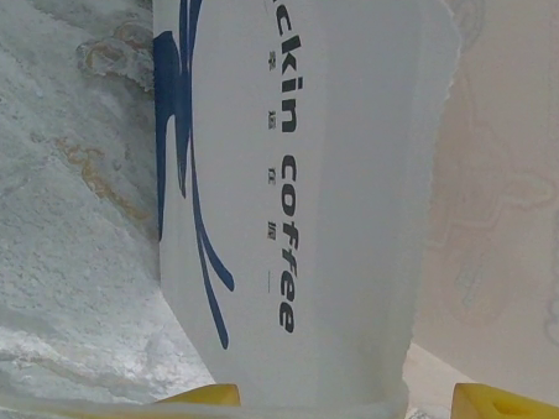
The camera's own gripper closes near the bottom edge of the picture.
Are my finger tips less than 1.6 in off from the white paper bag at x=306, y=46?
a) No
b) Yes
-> a
